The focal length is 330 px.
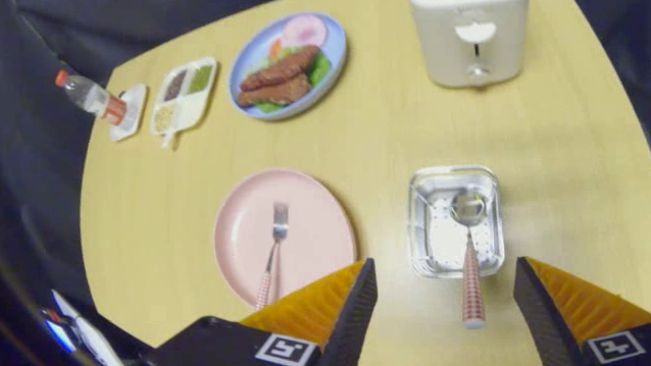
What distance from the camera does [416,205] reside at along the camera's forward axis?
279 millimetres

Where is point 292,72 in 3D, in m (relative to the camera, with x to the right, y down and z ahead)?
(-0.055, -0.171, 0.442)

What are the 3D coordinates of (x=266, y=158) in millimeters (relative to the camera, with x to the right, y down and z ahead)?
(-85, -36, 466)

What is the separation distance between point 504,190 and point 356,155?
18.5 cm

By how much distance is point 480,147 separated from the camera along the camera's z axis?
1.129 ft

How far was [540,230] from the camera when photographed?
0.289 m

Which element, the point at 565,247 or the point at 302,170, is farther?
the point at 302,170

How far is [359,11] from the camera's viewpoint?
1.564ft

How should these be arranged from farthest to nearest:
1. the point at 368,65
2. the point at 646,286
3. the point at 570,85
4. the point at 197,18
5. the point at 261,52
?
the point at 197,18
the point at 261,52
the point at 368,65
the point at 570,85
the point at 646,286

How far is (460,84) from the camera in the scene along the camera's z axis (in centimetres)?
35.7

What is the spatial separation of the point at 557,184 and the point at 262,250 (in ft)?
1.217

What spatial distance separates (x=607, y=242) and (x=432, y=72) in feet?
1.015

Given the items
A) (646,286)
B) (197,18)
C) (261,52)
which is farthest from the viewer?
(197,18)

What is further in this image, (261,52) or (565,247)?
(261,52)

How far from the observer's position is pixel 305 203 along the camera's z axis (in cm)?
41.1

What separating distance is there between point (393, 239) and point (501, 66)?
25.9 cm

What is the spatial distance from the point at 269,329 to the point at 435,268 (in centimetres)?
23.0

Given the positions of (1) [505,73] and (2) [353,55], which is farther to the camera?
(2) [353,55]

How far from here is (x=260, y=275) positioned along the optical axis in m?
0.417

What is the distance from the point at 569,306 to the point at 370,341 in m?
0.306

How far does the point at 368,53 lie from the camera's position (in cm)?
44.4

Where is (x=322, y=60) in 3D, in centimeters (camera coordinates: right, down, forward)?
(-1.3, -20.3, 46.0)

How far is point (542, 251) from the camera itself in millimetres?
284
